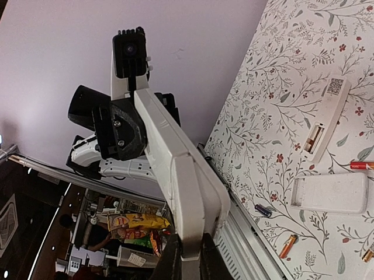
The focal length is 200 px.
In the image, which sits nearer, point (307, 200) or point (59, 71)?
point (307, 200)

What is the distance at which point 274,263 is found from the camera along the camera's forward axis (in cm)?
27.5

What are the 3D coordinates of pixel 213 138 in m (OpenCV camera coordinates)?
(0.085, -0.002, 0.663)

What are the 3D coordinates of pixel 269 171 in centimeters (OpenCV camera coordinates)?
(16.3, 6.6, 37.7)

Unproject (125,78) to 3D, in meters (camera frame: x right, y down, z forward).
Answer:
(-0.072, -0.069, 0.214)

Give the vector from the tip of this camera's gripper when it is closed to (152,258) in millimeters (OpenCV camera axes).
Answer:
(-145, 438, 616)

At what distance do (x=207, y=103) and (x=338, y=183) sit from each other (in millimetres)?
558

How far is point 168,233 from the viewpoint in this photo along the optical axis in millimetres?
729

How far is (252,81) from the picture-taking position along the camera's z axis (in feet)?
1.76

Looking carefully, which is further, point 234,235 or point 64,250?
point 64,250

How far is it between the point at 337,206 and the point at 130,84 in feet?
1.00

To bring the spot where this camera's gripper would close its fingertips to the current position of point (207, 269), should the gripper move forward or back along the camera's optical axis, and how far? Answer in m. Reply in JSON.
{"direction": "back", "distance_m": 0.031}

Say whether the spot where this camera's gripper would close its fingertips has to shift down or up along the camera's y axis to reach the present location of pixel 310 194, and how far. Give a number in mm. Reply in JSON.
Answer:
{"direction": "down", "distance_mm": 30}

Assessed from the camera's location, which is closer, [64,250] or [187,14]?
[187,14]

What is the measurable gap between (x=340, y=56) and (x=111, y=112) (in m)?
0.38

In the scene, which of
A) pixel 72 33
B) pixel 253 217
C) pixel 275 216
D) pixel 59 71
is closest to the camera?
pixel 275 216

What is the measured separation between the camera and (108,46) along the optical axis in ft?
1.89

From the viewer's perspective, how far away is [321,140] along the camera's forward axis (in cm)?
25.9

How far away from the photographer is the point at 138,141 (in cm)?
15.8

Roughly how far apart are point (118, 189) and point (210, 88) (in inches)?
20.82

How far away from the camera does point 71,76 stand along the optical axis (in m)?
0.58

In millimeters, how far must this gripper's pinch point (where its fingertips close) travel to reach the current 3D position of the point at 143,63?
187

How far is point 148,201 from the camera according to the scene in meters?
0.79

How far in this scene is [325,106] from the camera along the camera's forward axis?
263 mm

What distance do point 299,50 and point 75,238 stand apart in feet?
3.46

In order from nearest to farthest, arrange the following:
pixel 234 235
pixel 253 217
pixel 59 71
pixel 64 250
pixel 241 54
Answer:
pixel 253 217 → pixel 234 235 → pixel 59 71 → pixel 241 54 → pixel 64 250

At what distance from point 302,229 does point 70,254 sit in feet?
12.38
